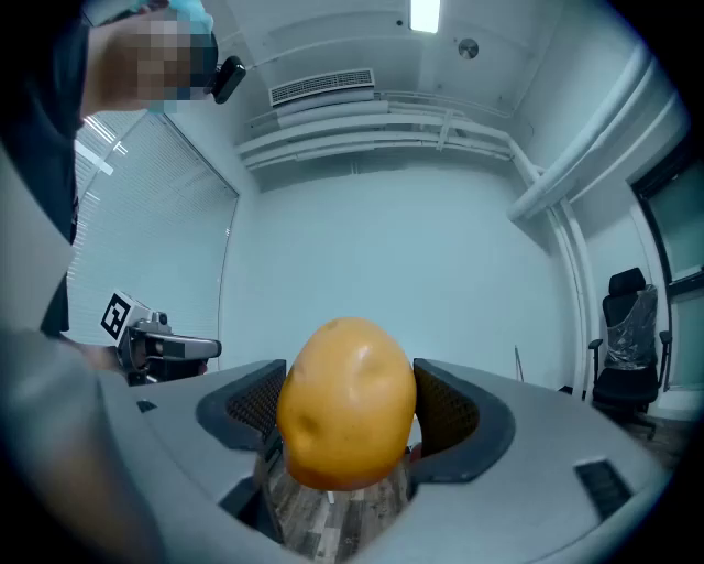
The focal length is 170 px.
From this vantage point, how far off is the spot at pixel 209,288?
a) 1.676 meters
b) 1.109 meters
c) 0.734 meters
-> b)
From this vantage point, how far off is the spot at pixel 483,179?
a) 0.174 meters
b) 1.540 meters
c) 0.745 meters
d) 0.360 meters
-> b)
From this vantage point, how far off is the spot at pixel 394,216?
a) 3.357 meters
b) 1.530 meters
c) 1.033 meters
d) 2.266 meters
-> b)
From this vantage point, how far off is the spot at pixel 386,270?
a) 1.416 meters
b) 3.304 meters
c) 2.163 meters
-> a)
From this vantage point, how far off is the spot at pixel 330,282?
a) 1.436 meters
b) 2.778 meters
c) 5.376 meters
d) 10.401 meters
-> a)
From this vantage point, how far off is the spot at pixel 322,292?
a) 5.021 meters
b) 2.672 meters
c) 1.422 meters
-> c)
